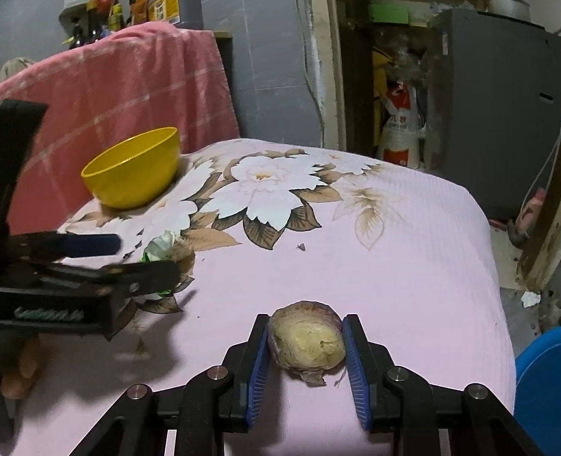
Q: The spot at pixel 432,156 or the spot at pixel 509,184: which one is farther away from the camera?
A: The spot at pixel 432,156, I'd say.
Q: Need depth of the spot at pixel 170,393 from the camera. A rough figure will do.
A: 3 in, roughly.
Q: Does the spot at pixel 460,200 fall at a range of less than 4.7 in from the camera? (yes/no)
A: no
Q: At what distance from the camera does the spot at pixel 460,137 appear? A rough figure will do.
A: Depth: 31 in.
Q: Please compare the spot at pixel 486,79 and the spot at pixel 372,300 and say which is nearer to the camera.
A: Pretty sure it's the spot at pixel 372,300.
